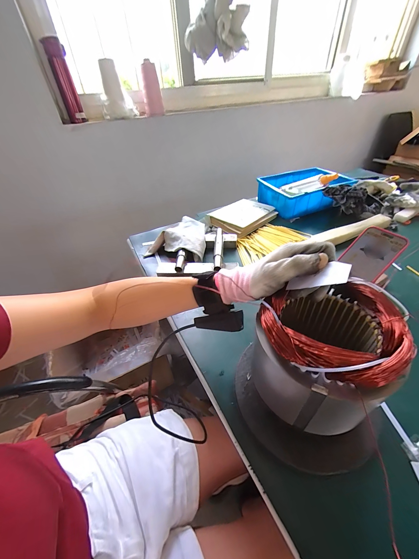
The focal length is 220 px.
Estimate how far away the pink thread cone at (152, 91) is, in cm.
92.2
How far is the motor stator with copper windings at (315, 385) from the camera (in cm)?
28.1
